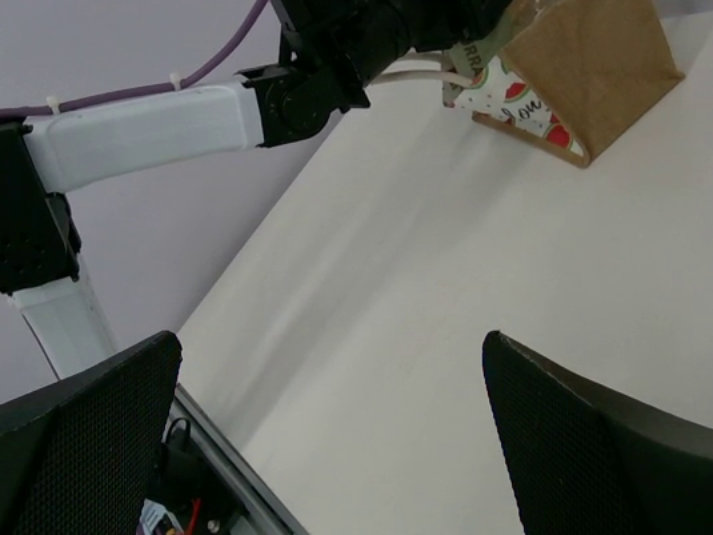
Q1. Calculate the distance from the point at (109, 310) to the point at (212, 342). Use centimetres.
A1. Roughly 18.9 cm.

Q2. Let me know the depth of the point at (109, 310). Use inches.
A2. Roughly 32.9 in.

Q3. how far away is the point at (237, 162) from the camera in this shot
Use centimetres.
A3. Roughly 91.3 cm.

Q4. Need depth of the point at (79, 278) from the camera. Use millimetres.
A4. Roughly 435 mm.

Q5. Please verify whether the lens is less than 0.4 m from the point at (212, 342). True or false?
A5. False.

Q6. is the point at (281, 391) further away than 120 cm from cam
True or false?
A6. False.

